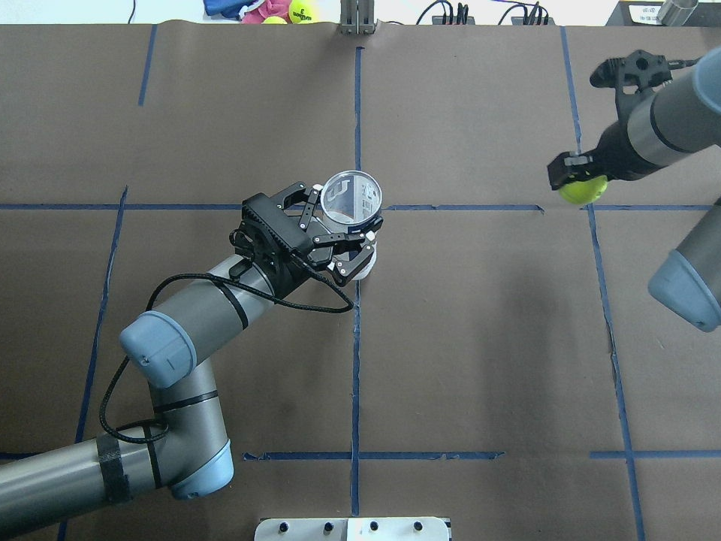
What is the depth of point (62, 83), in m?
0.984
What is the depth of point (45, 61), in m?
0.999
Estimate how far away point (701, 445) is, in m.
0.766
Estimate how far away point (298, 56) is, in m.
1.015
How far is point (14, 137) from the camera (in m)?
0.937
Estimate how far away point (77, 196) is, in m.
0.898
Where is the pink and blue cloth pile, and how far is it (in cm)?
(244, 11), 115.6 cm
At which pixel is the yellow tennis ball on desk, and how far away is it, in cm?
(299, 11), 112.5 cm
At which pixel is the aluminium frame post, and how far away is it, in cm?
(357, 16), 99.1 cm
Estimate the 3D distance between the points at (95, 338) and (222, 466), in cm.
34.7
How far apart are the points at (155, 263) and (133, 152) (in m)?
0.223
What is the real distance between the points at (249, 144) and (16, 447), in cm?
59.2
